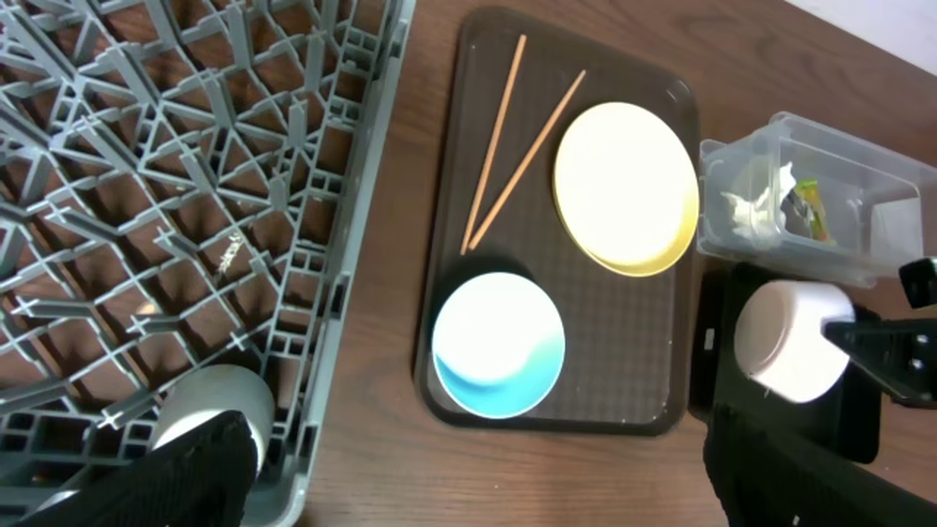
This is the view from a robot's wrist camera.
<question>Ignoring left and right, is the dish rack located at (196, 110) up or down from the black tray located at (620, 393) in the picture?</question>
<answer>Up</answer>
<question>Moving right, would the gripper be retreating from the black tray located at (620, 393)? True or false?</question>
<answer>False</answer>
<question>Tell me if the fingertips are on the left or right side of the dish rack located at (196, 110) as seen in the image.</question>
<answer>Right</answer>
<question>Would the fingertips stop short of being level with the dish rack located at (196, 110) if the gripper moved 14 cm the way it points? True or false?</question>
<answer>True</answer>
